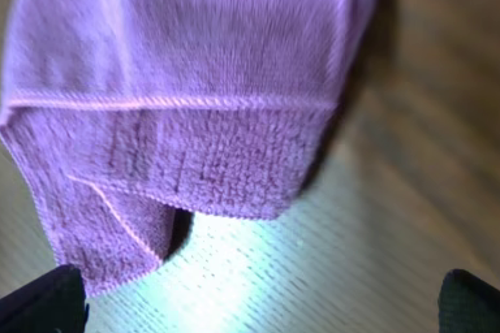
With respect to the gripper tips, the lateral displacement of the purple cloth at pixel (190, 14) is 24 millimeters to the left.
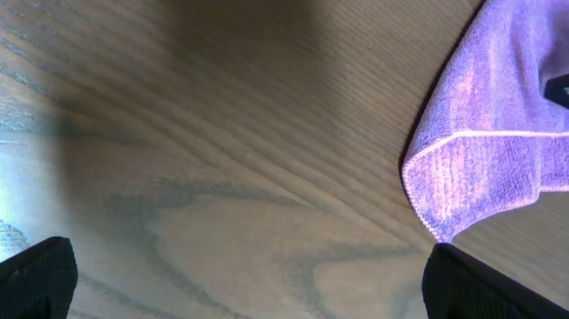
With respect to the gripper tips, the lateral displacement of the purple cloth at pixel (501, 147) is 203 millimeters to the right.
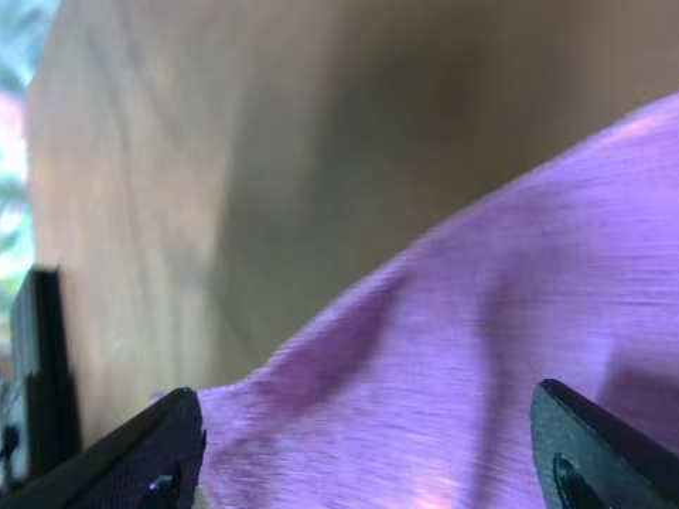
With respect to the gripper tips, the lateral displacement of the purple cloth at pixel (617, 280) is 61 millimeters to the right.
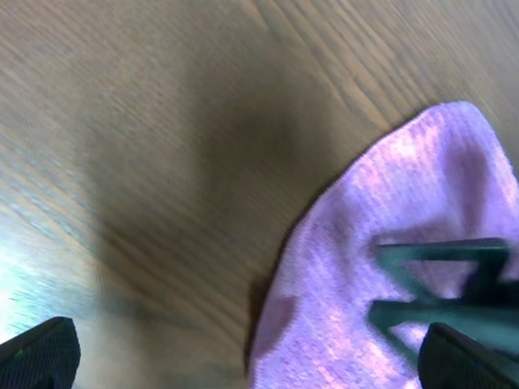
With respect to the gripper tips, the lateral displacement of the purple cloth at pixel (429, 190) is 145 millimeters to the right.
